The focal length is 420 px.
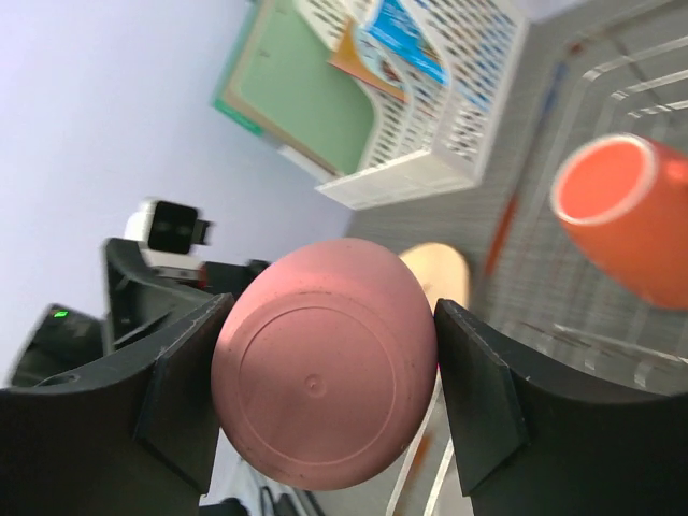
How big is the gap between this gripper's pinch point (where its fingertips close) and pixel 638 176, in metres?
0.18

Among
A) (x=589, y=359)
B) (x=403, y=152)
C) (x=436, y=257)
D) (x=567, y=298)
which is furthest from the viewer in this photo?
(x=403, y=152)

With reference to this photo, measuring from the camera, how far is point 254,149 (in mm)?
755

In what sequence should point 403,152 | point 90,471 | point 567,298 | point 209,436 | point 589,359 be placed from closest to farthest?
point 90,471 < point 209,436 < point 589,359 < point 567,298 < point 403,152

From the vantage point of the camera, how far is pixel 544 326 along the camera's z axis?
375mm

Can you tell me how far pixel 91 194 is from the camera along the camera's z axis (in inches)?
25.88

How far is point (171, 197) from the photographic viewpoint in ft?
2.31

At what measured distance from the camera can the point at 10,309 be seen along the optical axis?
2.048 ft

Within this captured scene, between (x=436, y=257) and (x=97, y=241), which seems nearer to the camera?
(x=436, y=257)

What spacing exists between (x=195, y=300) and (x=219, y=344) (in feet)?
0.41

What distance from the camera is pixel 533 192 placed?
0.45 m

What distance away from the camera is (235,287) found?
1.123 ft

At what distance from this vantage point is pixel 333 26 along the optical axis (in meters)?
0.61

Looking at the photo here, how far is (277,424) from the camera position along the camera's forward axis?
0.10 metres

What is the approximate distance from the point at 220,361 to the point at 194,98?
2.319 feet

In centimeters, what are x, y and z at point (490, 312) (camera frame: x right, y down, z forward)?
(15.0, 5.6, 43.4)

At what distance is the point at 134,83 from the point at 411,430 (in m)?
0.74

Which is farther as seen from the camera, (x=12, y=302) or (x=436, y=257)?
(x=12, y=302)

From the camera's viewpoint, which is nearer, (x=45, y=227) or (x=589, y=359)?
(x=589, y=359)

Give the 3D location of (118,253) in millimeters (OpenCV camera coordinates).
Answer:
(-147, -3, 271)

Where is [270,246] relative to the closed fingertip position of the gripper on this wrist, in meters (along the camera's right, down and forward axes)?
(-0.137, -0.038, 0.633)

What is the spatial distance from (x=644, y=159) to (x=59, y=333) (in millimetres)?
387

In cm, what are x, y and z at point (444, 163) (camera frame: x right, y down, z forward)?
(11.8, -11.2, 50.4)

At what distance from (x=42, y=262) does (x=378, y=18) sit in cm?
59.7

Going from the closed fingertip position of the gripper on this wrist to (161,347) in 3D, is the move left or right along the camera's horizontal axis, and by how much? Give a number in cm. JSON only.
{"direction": "left", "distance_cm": 3.9}

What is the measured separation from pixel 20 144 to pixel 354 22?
520 mm

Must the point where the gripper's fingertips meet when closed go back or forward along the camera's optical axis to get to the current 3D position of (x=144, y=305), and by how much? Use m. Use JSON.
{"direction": "forward", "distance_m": 0.107}
